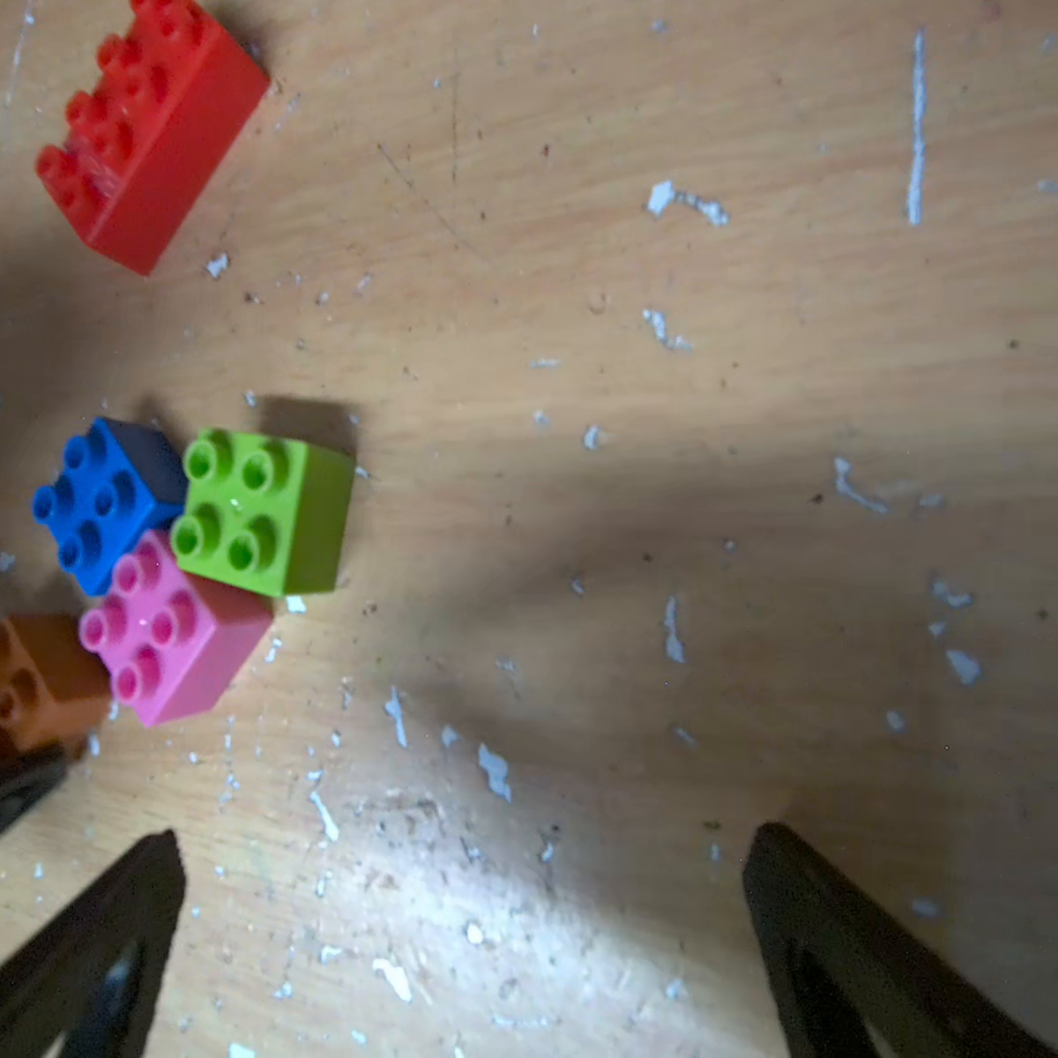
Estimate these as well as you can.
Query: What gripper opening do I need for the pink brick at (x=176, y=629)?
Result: 0.035 m
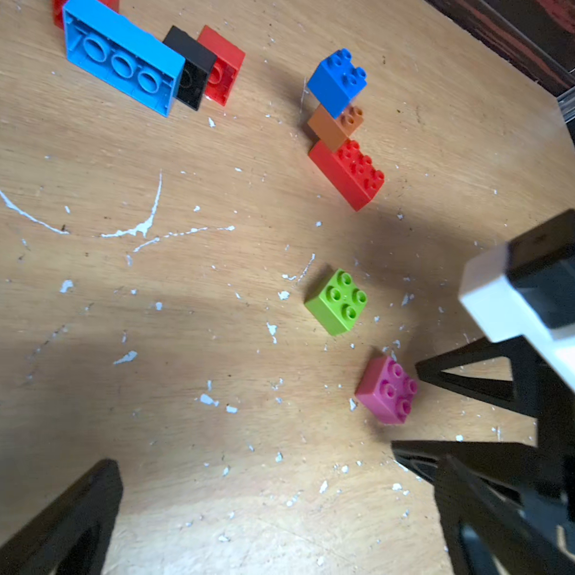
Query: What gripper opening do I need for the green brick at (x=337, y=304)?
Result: 0.037 m
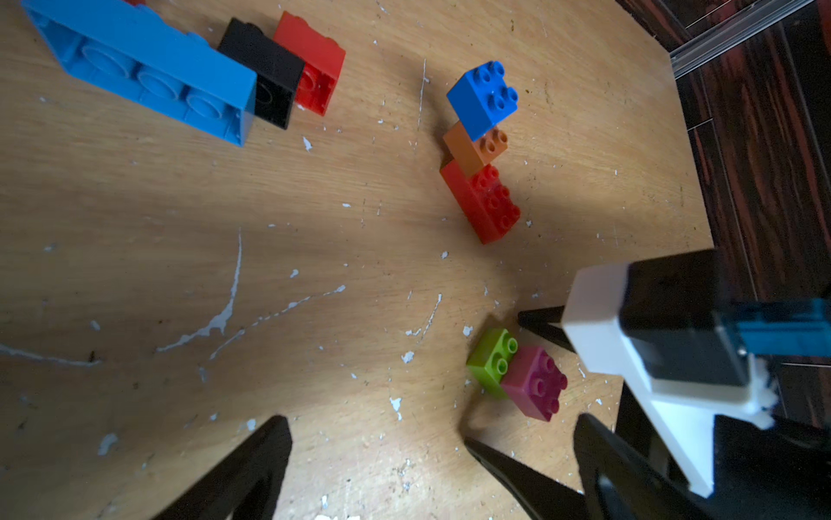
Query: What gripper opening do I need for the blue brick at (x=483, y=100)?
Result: 0.036 m
